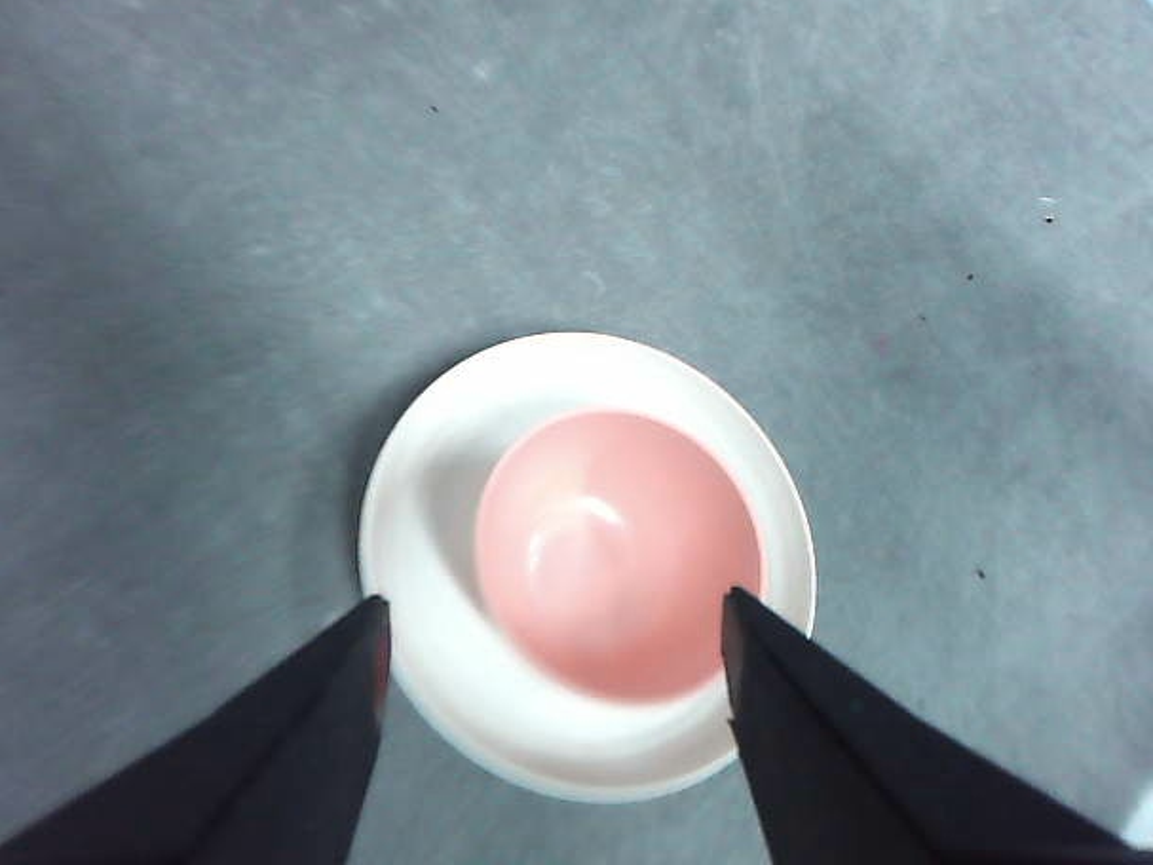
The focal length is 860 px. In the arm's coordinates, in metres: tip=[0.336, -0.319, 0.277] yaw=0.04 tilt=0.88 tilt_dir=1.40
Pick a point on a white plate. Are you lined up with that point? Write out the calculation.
White plate: pixel (565, 742)
Where the gripper would land if lowered straight down: (413, 783)
Error right in the picture ≈ 0.060 m
Error up in the picture ≈ 0.015 m
Picture right, in the arm's axes = (cos(yaw), sin(yaw)) = (cos(0.04), sin(0.04)) = (0.999, 0.040)
Picture up, in the arm's axes = (-sin(yaw), cos(yaw)) = (-0.040, 0.999)
Move = error right × picture right + error up × picture up = 0.060 × (0.999, 0.040) + 0.015 × (-0.040, 0.999) = (0.059, 0.017) m
Target = tip + move = (0.336, -0.319) + (0.059, 0.017) = (0.395, -0.302) m
Length of the move = √(0.059² + 0.017²) = 0.061 m
Lined up (within 0.02 m)? 0.061 ≥ 0.02, so no
